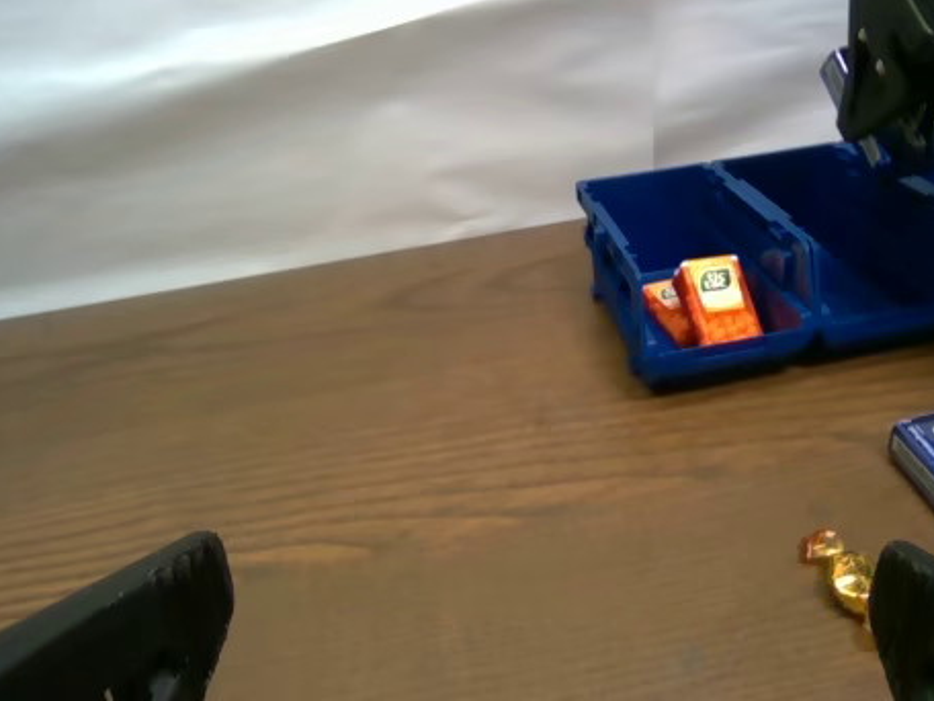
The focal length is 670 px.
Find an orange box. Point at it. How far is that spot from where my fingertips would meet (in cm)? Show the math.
Where the fingertips would meet: pixel (538, 580), depth ~ 9.6 cm
Orange box: pixel (707, 279), depth ~ 39.8 cm
Ahead = object depth - fingertip depth = 39.8 - 9.6 = 30.2 cm
Right of the fingertips ~ 10.2 cm
Down from the fingertips ~ -6.8 cm
Straight-line distance = sqrt(ahead**2 + right**2 + down**2) = sqrt(30.2**2 + 10.2**2 + (-6.8)**2) = 32.6 cm
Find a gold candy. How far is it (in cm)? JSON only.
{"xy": [848, 568], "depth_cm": 26.8}
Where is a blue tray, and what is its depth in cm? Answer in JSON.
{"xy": [885, 261], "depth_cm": 44.3}
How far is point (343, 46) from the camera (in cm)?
52.1
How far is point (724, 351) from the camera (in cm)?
37.3
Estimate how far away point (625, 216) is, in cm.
48.9
